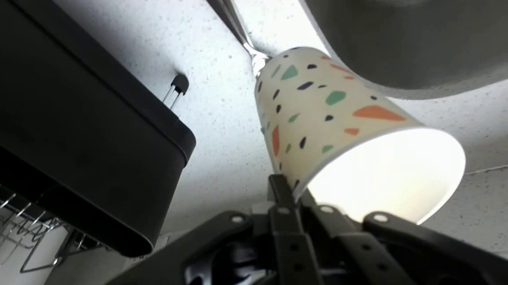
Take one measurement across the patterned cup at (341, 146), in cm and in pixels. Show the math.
Real span ≈ 12.5 cm
Edges: (255, 91), (437, 209)
Apparent span = √((437 - 255)² + (209 - 91)²) = 217 px
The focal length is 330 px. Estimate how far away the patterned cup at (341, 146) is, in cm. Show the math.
Depth = focal length × real span / apparent span = 330 × 12.5 / 217 = 19.0 cm
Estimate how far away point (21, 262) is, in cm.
62.4
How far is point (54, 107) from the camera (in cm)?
24.6
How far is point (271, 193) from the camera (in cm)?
15.3
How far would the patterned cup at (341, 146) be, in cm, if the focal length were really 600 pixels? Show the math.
Depth = focal length × real span / apparent span = 600 × 12.5 / 217 = 34.6 cm
